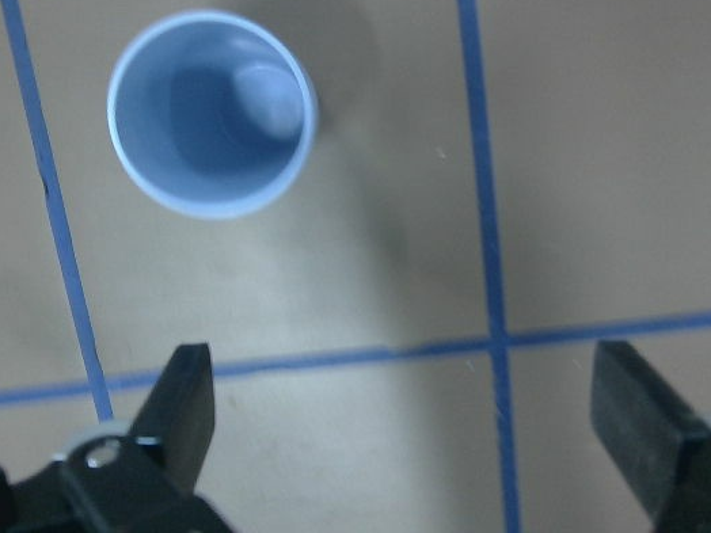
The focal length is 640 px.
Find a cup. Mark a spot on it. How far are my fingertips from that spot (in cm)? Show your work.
Where the fingertips would meet: at (401, 359), depth ≈ 15.9 cm
Cup: at (210, 102), depth ≈ 34.2 cm
Ahead = object depth − fingertip depth = 34.2 − 15.9 = 18.3 cm
Right of the fingertips ≈ -8.9 cm
Down from the fingertips ≈ -9.4 cm
Distance = √(ahead² + right² + down²) = √(18.3² + (-8.9)² + (-9.4)²) = 22.4 cm
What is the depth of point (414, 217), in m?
0.355
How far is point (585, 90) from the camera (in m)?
0.338
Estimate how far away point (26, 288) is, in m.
0.375
